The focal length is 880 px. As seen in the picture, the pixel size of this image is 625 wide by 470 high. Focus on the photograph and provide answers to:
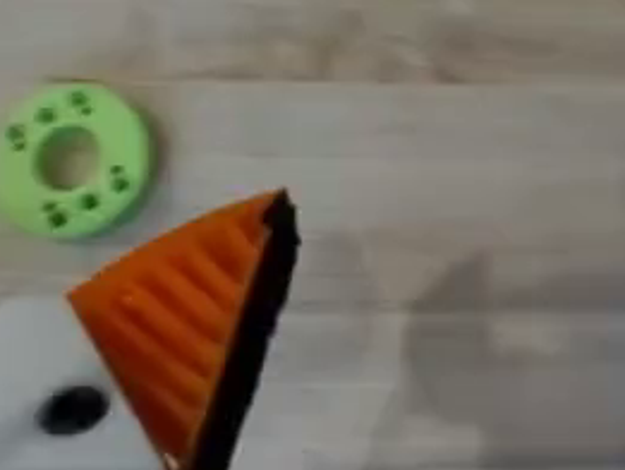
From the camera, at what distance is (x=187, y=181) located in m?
0.53

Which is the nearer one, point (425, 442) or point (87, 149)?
point (425, 442)

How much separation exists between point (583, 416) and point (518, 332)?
0.192ft

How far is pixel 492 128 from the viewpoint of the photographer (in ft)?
1.67

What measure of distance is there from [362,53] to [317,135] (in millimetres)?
57

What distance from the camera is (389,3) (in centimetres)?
52.8

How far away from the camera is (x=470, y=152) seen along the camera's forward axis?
1.667 ft

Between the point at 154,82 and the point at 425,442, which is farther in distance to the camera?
the point at 154,82

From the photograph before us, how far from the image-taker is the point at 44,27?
55.6cm

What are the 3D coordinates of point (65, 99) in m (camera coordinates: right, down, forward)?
(-0.137, -0.078, 0.525)

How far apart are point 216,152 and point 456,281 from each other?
16.0cm

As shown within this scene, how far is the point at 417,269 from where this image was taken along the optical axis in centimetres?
50.3

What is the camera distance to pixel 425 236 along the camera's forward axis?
1.658ft

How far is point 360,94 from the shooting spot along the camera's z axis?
20.57 inches

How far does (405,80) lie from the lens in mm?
520

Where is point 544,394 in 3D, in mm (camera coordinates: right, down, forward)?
(130, 90, 483)

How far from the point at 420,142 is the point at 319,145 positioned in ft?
0.19

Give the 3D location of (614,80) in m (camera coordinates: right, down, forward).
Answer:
(0.180, -0.093, 0.501)

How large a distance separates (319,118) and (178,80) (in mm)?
88

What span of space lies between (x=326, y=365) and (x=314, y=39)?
19.3cm
